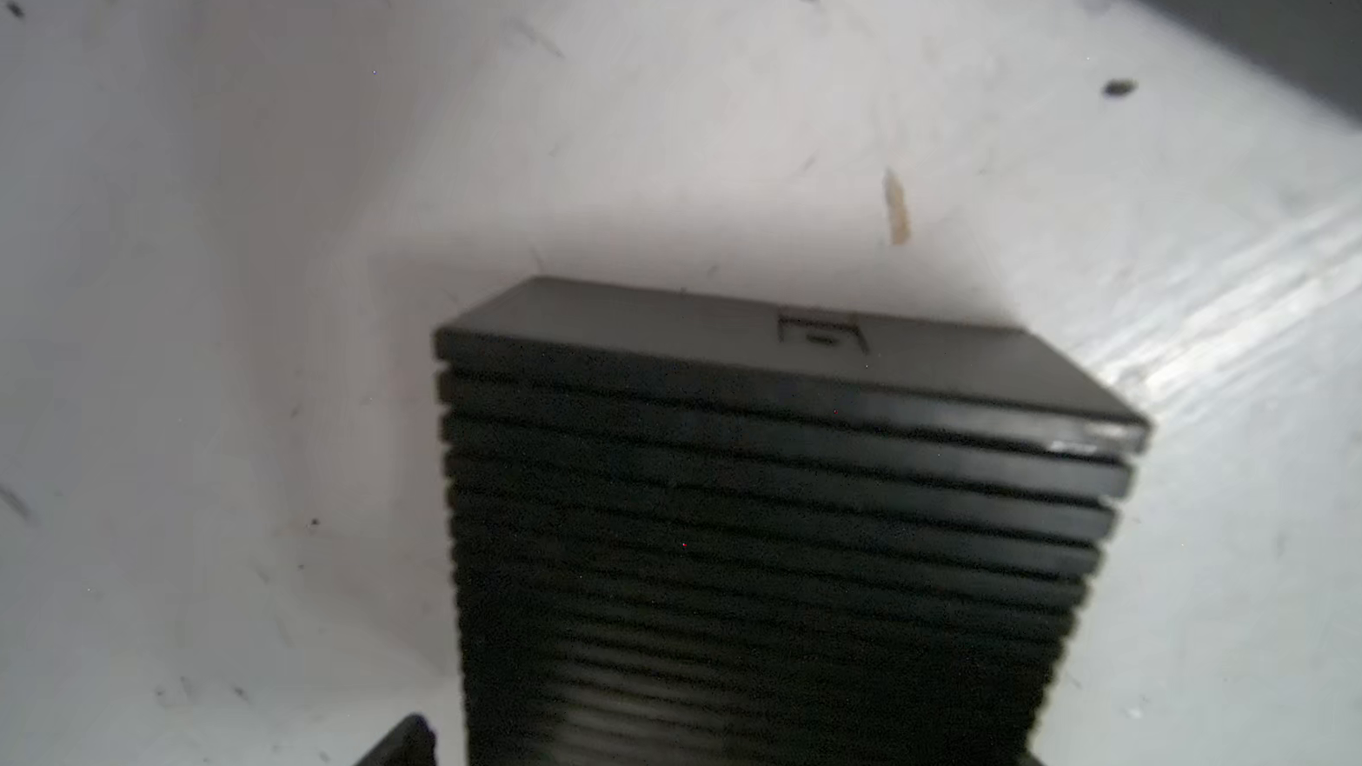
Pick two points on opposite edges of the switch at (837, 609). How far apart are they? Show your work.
Real size ~ 6.6 cm
Edges: (458, 609), (1079, 609)
Size in pixels = 1079 - 458 = 621 px
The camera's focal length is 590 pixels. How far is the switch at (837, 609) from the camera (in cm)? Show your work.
Distance from the camera = focal length * real size / size in pixels = 590 * 6.6 / 621 = 6.3 cm
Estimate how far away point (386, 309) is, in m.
0.087
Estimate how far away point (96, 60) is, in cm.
8.1
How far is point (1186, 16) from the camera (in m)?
0.061
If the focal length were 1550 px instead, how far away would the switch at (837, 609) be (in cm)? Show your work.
Distance from the camera = focal length * real size / size in pixels = 1550 * 6.6 / 621 = 16.5 cm
